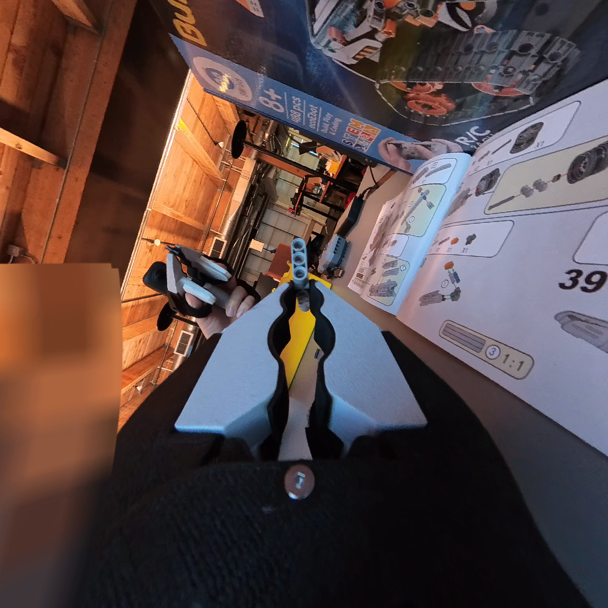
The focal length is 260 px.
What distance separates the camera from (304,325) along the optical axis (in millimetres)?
535

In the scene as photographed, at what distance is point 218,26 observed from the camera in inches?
5.66

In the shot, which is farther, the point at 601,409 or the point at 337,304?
the point at 337,304

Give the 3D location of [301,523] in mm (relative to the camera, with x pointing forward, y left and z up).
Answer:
(45, 0, -38)

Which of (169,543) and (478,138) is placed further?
(478,138)

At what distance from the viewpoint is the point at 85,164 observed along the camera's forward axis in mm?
2489

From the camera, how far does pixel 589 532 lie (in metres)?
0.06

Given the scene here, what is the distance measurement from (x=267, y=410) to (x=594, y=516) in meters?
0.09

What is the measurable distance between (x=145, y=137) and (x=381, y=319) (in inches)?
162.56

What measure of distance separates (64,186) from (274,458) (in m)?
3.42

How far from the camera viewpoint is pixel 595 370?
0.237ft

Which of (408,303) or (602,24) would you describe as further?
(408,303)

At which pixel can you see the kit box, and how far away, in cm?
(410,58), 11.9 cm

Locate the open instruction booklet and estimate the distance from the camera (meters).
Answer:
(512, 274), 0.108 meters

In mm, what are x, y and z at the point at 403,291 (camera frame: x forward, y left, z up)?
(199, -78, 10)

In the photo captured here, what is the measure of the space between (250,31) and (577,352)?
20.7cm

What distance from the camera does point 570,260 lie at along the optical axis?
8.9cm

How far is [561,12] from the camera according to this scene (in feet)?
0.27

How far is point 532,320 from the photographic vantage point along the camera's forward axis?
0.09 m
